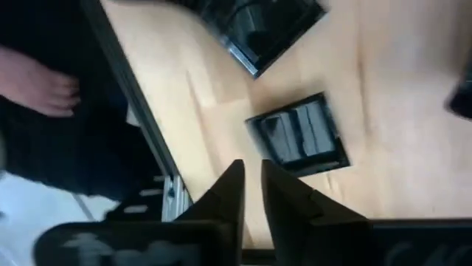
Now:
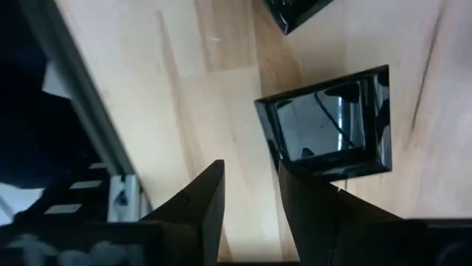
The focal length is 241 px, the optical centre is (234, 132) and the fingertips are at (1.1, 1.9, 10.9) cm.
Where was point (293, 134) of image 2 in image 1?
[274, 141]
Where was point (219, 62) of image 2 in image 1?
[224, 98]
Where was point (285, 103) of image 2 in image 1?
[268, 119]
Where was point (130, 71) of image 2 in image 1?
[173, 106]
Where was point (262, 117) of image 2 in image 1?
[255, 131]
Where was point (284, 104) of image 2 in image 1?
[267, 120]
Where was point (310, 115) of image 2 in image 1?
[283, 127]
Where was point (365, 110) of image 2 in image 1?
[323, 122]
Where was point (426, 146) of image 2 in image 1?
[382, 147]
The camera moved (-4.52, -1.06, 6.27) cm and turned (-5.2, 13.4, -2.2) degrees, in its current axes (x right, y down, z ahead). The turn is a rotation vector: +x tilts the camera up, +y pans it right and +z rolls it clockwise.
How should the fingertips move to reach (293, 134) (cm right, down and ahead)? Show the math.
Match in image 1: (274, 141)
Lens distortion: small
Corrected for the turn = (274, 141) rotated by (5.2, -13.4, 2.2) degrees = (217, 119)
Parallax in x = 217 − 293 = -76 px
Pixels from centre = 217 − 234 = -17 px
Depth = (focal length × move right − pixels from centre × move ahead) / parallax = (241 × (-4.52) − (-17) × 6.27) / (-76) = (-1089.32 − (-106.59)) / (-76) = -982.73 / (-76) = 12.9 cm
Right of the camera = (x − centre x) × depth / focal length = (293 − 234) × 12.9 / 241 = 3.2 cm
Down from the camera = (y − centre y) × depth / focal length = (134 − 132) × 12.9 / 241 = 0.1 cm
Offset = (right, down, depth) − fingertips = (3.2, 0.1, 12.9) − (1.1, 1.9, 10.9) = (2.1, -1.8, 2.0) cm
Would closing now pinch that exact spot? no
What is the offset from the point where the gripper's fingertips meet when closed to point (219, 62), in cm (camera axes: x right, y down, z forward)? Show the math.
Match in image 1: (224, 98)
Lens distortion: small
Corrected for the turn = (224, 98) rotated by (5.2, -13.4, 2.2) degrees = (167, 72)
Parallax in x = 167 − 219 = -52 px
Pixels from centre = 167 − 234 = -67 px
Depth = (focal length × move right − pixels from centre × move ahead) / parallax = (241 × (-4.52) − (-67) × 6.27) / (-52) = (-1089.32 − (-420.09)) / (-52) = -669.23 / (-52) = 12.9 cm
Right of the camera = (x − centre x) × depth / focal length = (219 − 234) × 12.9 / 241 = -0.8 cm
Down from the camera = (y − centre y) × depth / focal length = (62 − 132) × 12.9 / 241 = -3.7 cm
Offset = (right, down, depth) − fingertips = (-0.8, -3.7, 12.9) − (1.1, 1.9, 10.9) = (-1.9, -5.6, 2.0) cm
Would closing now pinch that exact spot? no
